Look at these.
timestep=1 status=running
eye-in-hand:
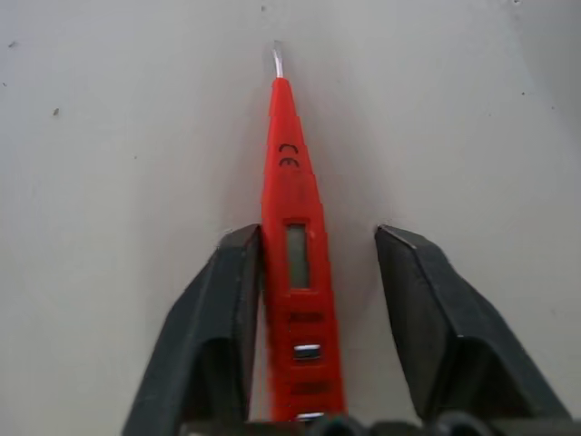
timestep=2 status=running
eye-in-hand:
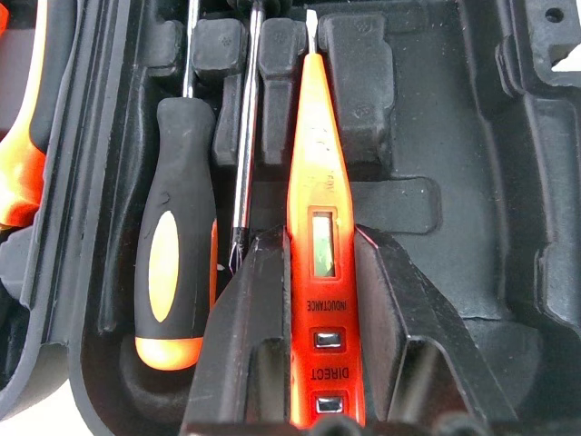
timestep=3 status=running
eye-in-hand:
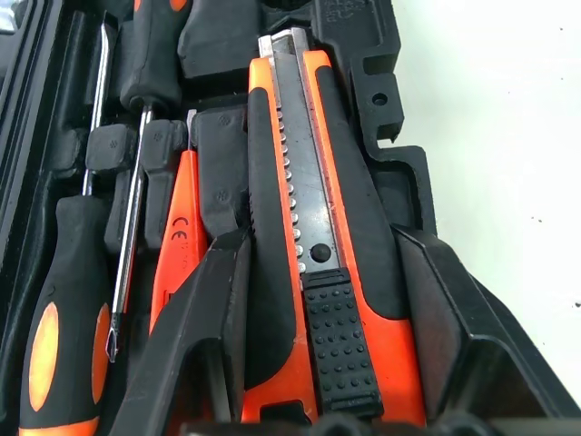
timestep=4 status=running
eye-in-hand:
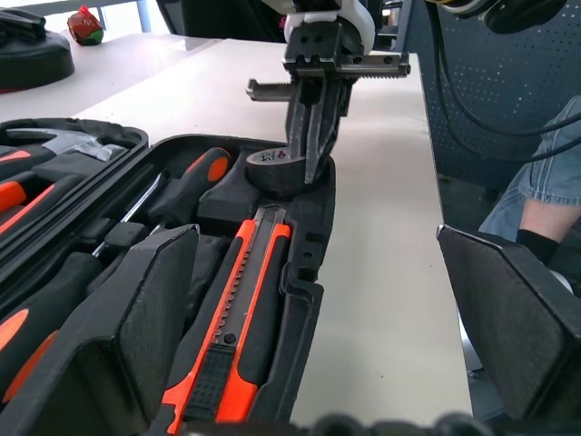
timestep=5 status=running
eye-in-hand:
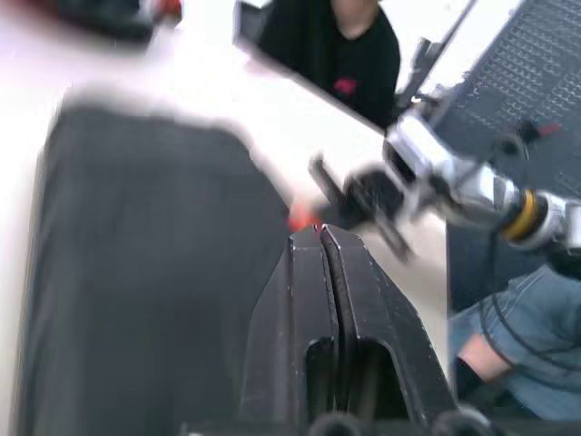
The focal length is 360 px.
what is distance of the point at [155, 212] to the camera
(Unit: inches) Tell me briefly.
Depth: 9.2 inches.
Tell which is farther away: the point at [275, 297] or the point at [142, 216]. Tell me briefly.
The point at [142, 216] is the farther one.
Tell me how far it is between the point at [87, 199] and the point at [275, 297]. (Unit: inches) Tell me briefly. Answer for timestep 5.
approx 7.6 inches
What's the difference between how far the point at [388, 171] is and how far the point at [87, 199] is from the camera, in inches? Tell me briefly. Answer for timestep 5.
The gap is 3.8 inches.
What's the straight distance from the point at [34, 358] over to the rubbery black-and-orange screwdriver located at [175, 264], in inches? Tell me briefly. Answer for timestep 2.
I'd say 1.9 inches.
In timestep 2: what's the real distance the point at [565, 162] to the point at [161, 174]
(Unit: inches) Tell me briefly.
Best guess: 4.7 inches.
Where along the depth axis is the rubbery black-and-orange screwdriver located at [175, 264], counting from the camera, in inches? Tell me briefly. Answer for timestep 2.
Somewhere near 4.1 inches.
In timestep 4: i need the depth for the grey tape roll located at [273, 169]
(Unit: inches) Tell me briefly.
Roughly 9.2 inches.
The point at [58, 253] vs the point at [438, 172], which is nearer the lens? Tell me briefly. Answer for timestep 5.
That's the point at [58, 253].
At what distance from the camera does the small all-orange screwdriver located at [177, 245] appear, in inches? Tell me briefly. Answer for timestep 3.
Estimated at 4.4 inches.
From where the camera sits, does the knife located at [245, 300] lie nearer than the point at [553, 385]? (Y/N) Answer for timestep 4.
N.
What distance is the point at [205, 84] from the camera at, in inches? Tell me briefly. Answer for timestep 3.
5.8 inches or so.
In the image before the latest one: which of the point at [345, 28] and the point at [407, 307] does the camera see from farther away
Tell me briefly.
I'd go with the point at [345, 28].
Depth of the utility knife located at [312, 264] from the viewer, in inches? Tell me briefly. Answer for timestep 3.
3.9 inches, roughly.
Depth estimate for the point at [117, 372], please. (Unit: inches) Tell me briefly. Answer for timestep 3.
The depth is 4.7 inches.
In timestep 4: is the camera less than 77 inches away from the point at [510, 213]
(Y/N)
Y.
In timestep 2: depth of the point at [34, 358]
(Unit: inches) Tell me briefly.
Close to 4.0 inches.
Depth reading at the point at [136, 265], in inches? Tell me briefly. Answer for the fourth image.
It's 2.8 inches away.
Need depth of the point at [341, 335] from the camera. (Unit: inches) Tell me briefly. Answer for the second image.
About 3.3 inches.
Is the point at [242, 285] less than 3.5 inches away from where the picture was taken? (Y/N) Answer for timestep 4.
N.
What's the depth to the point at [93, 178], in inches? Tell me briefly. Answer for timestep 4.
The depth is 9.2 inches.
